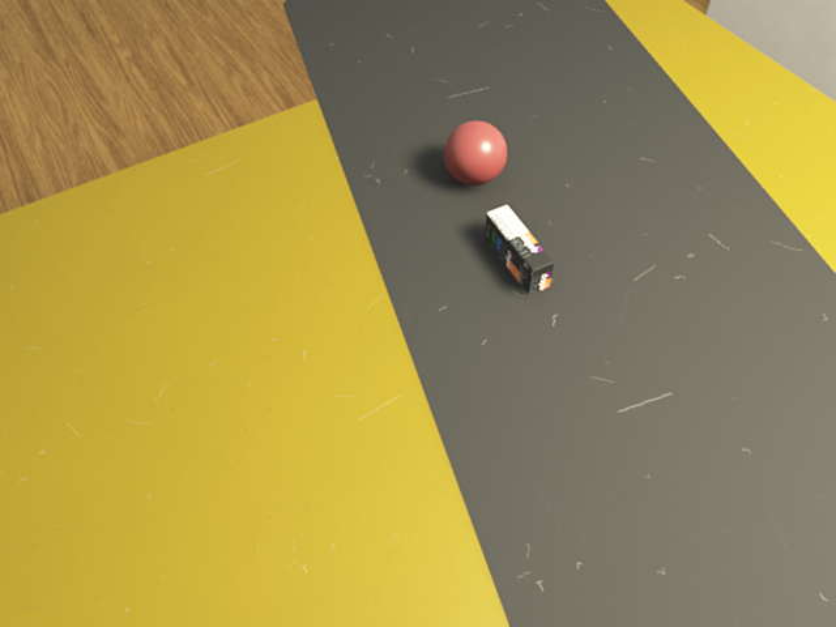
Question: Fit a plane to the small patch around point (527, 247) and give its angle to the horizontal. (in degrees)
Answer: 1

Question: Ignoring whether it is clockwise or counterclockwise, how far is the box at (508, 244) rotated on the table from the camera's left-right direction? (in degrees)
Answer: 63

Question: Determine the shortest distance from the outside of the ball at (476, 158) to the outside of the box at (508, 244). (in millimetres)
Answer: 31

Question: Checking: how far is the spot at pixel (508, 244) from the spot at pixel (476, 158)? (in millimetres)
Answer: 63

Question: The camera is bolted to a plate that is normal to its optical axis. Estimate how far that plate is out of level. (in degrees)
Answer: 37

